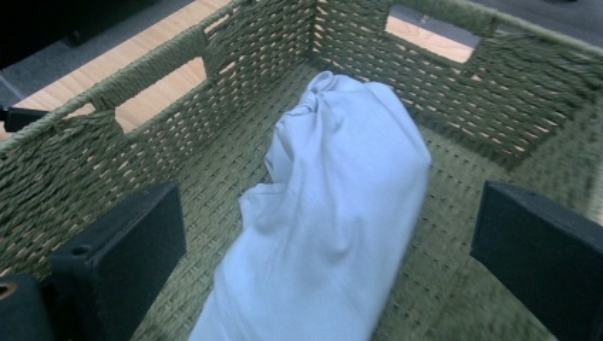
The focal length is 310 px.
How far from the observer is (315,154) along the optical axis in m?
0.19

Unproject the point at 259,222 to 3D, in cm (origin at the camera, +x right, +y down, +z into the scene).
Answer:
(-2.7, 3.5, 20.9)

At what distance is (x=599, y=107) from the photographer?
0.654 ft

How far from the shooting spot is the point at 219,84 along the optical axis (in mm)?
268

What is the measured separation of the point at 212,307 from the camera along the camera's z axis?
201 millimetres

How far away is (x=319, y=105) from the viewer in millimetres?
229

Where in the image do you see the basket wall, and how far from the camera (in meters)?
(270, 43), 0.295 meters

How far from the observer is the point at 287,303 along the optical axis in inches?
6.94

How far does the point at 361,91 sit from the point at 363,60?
96 mm

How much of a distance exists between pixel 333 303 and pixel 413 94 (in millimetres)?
231

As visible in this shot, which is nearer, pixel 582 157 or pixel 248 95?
pixel 582 157

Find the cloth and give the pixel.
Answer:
(334, 213)

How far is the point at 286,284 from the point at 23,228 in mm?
168

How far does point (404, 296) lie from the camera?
227 millimetres

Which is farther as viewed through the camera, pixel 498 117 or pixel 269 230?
pixel 498 117

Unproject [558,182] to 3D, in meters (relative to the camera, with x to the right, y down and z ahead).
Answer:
(0.160, 0.007, 0.190)

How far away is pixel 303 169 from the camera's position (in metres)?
0.18

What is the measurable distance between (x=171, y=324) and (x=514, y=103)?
1.055 ft

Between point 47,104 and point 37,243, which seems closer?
point 37,243
